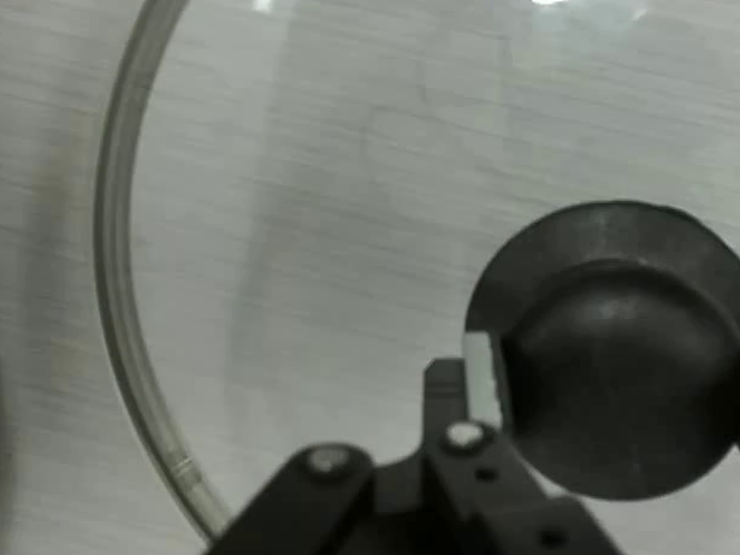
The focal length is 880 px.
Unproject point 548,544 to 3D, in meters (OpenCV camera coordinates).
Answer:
(0.019, 0.029, 0.094)

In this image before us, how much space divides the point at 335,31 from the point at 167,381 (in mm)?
142

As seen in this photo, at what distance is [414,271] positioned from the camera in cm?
30.6

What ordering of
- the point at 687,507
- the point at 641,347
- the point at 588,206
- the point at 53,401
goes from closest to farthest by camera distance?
the point at 641,347, the point at 588,206, the point at 687,507, the point at 53,401

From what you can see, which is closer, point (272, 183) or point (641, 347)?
point (641, 347)

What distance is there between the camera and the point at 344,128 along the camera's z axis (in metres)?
0.30

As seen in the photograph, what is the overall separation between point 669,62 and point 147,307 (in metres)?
0.20

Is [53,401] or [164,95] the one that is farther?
[53,401]

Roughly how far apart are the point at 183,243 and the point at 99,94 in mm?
57

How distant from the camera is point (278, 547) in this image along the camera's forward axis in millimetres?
102

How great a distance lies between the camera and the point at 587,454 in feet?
0.52

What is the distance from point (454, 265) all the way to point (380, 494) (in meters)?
0.19

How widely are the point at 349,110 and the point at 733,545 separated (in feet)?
0.68

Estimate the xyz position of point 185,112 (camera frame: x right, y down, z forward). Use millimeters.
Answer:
(-62, -56, 309)

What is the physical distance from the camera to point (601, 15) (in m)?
0.27

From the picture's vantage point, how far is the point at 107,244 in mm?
217

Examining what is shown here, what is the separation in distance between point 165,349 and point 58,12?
0.12 metres

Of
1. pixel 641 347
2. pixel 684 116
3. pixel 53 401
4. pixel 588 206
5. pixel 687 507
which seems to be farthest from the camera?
pixel 53 401

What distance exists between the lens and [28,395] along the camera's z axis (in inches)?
13.88

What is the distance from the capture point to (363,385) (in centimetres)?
32.1

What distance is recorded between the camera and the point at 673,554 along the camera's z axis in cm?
31.3

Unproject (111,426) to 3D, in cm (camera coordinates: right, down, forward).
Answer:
(-9.8, 5.7, 34.9)

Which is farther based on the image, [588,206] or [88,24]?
[88,24]
